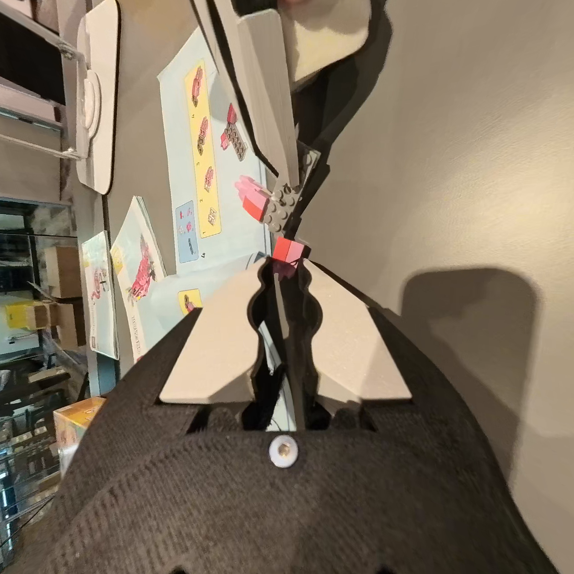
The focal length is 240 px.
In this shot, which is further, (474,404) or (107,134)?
(107,134)

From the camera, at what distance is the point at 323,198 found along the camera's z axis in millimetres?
142

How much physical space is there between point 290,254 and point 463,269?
86 mm

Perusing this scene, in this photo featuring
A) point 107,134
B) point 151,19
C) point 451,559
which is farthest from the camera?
point 107,134

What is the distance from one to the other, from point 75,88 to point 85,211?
20.0 centimetres

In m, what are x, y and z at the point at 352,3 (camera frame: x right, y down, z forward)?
(0.026, -0.112, 0.095)

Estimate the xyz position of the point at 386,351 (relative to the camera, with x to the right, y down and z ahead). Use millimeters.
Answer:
(32, 21, 78)

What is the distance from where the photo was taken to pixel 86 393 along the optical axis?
3.111 meters

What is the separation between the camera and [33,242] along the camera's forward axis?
193.43 inches

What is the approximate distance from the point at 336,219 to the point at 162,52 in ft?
0.846

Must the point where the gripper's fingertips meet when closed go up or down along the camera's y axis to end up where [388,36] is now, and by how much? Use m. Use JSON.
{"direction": "up", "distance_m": 0.104}

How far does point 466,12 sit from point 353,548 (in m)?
0.175

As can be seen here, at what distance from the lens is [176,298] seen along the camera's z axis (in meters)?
0.198

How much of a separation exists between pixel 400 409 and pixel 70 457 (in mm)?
486

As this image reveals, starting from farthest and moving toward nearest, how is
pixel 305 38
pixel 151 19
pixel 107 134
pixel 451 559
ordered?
1. pixel 107 134
2. pixel 151 19
3. pixel 305 38
4. pixel 451 559

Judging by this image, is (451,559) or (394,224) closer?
(451,559)

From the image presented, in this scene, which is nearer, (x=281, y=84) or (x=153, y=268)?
(x=281, y=84)

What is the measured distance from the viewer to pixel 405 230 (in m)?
0.117

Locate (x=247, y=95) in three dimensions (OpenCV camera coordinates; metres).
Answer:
(-0.017, -0.081, 0.102)

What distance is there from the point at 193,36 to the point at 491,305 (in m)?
0.289

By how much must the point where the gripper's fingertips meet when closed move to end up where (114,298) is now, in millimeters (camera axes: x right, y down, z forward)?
(-262, 33, 214)

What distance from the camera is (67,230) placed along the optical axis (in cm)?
332.0

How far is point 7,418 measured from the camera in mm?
3309

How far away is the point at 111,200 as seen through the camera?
34.1cm

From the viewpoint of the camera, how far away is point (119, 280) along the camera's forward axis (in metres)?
0.343

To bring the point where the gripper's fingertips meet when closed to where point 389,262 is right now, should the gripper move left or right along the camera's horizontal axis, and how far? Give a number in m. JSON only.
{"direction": "right", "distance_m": 0.052}

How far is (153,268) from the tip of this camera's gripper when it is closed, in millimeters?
197
